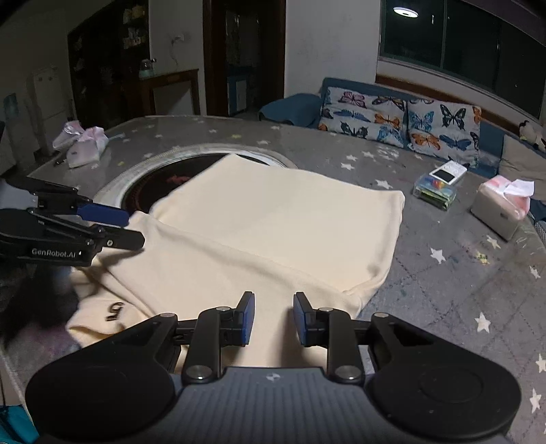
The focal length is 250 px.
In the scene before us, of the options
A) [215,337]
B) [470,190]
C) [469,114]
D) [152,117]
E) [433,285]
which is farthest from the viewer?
[469,114]

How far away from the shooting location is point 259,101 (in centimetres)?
351.8

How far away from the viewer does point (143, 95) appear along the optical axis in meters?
1.708

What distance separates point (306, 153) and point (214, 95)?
247.7 centimetres

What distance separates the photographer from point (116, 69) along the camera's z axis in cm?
251.6

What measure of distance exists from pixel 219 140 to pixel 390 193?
35.9 centimetres

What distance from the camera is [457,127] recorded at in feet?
4.527

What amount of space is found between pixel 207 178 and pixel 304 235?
17.6 centimetres

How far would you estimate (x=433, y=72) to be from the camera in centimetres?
169.8

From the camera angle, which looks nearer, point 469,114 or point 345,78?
point 469,114

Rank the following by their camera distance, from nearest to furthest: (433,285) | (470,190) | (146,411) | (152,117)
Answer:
(146,411)
(433,285)
(470,190)
(152,117)

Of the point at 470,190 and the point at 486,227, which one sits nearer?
the point at 486,227

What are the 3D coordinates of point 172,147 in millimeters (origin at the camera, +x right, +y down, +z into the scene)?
(-212, -186, 477)

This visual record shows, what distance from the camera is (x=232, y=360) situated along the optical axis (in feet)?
0.477

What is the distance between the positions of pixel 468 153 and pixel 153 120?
2.001 meters

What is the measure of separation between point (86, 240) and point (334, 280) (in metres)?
0.199

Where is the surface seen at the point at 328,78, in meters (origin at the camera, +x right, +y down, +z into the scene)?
(0.451, -1.297, 1.748)

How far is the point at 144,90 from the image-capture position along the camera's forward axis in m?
1.698

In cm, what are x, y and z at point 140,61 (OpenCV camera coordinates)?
(-171.1, -223.4, 231.3)

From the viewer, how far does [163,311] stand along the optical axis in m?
0.167

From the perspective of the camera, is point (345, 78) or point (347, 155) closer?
point (347, 155)

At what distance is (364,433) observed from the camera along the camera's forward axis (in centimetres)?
3.4

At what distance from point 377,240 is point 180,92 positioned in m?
2.930
